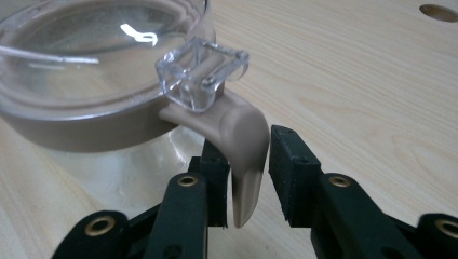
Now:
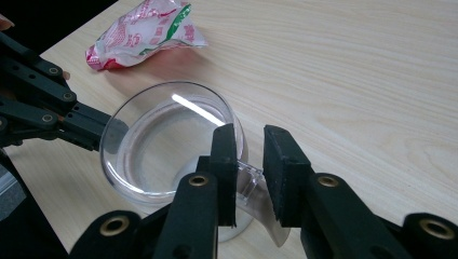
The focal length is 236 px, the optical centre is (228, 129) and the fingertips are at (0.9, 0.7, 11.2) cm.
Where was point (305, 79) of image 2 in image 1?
[288, 57]
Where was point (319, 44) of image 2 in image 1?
[307, 30]
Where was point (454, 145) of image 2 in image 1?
[441, 148]
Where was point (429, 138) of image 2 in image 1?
[416, 138]
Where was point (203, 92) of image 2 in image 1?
out of view
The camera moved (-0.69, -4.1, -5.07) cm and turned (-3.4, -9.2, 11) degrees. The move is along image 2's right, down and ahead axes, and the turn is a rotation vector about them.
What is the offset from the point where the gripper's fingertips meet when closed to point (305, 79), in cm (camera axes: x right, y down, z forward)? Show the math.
Match in image 1: (288, 57)
Lens distortion: small
Without the rotation = (288, 57) rotated by (3.4, 9.2, -11) degrees = (314, 22)
Disparity in y = 22 - 79 = -57 px
Pixels from centre = 22 - 129 = -107 px
Depth = (focal length × move down - pixels from centre × move ahead) / disparity = (236 × (-4.1) - (-107) × (-5.07)) / (-57) = (-967.6 - 542.49) / (-57) = -1510.09 / (-57) = 26.5 cm
Right of the camera = (x - centre x) × depth / focal length = (305 - 228) × 26.5 / 236 = 8.6 cm
Down from the camera = (y - centre y) × depth / focal length = (79 - 129) × 26.5 / 236 = -5.6 cm
From the fingertips = (right, down, depth) - fingertips = (8.6, -5.6, 26.5) - (0.9, 0.7, 11.2) = (7.7, -6.3, 15.3) cm
Between the fingers? no
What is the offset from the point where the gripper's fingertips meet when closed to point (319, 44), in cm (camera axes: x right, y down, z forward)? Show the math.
Match in image 1: (307, 30)
Lens distortion: small
Without the rotation = (307, 30) rotated by (3.4, 9.2, -11) degrees = (330, -13)
Disparity in y = -13 - 44 = -57 px
Pixels from centre = -13 - 129 = -142 px
Depth = (focal length × move down - pixels from centre × move ahead) / disparity = (236 × (-4.1) - (-142) × (-5.07)) / (-57) = (-967.6 - 719.94) / (-57) = -1687.54 / (-57) = 29.6 cm
Right of the camera = (x - centre x) × depth / focal length = (319 - 228) × 29.6 / 236 = 11.4 cm
Down from the camera = (y - centre y) × depth / focal length = (44 - 129) × 29.6 / 236 = -10.7 cm
From the fingertips = (right, down, depth) - fingertips = (11.4, -10.7, 29.6) - (0.9, 0.7, 11.2) = (10.5, -11.4, 18.4) cm
Between the fingers? no
